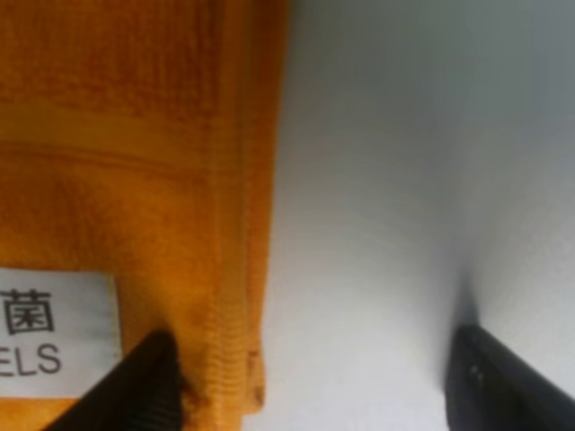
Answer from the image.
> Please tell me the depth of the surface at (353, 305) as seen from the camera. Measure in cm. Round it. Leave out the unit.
12
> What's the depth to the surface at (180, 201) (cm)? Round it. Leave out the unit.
11
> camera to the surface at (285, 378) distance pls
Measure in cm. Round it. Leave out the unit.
13
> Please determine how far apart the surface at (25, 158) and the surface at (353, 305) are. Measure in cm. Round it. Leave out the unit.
7
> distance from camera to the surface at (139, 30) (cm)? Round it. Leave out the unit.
10
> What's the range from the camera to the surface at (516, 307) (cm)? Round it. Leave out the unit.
12
